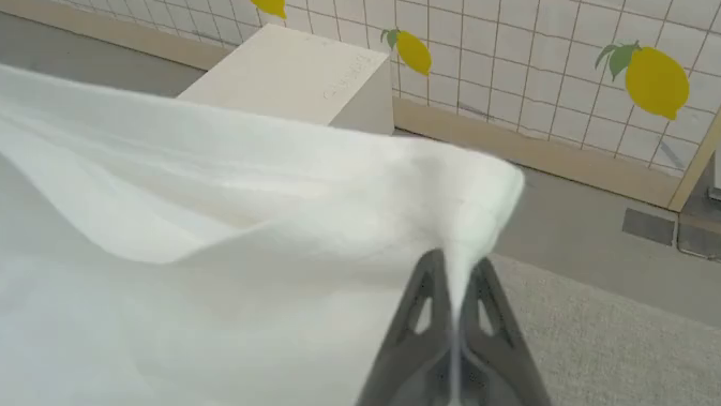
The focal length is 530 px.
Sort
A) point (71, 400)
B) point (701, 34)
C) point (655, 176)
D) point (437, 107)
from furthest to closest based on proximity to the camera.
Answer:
point (437, 107)
point (655, 176)
point (701, 34)
point (71, 400)

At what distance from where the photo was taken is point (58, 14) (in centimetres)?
118.0

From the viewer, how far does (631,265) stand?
67.4cm

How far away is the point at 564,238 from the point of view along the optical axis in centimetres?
72.0

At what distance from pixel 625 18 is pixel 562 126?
0.182 meters

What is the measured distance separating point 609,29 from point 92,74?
0.947m

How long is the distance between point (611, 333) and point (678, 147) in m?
0.536

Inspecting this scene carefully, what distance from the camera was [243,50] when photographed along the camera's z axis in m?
0.847

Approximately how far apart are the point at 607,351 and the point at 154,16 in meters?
1.020

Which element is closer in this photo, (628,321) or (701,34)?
(628,321)

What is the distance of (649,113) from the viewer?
0.650m

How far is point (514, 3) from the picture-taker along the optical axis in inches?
25.71

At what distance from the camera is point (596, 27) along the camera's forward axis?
615mm

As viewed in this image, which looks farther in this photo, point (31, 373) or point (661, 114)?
point (661, 114)

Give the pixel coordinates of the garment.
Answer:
(72, 316)

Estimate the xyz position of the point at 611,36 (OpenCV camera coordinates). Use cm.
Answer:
(30.5, -20.3, 61.3)

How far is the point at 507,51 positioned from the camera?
0.702 metres

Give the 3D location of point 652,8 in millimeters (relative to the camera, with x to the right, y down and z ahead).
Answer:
(332, -223, 566)
